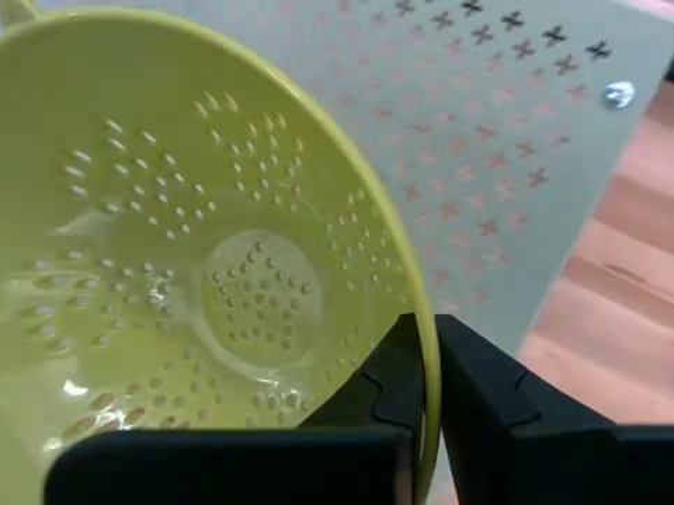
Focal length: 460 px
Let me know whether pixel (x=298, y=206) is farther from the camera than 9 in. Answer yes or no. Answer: no
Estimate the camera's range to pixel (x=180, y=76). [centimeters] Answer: about 11.5 cm
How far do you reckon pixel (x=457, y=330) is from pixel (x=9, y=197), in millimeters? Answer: about 130 mm
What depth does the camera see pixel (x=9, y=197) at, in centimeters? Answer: about 13.9 cm
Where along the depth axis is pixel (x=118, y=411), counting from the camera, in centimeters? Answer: about 15.4 cm
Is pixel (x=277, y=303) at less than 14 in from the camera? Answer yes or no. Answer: yes
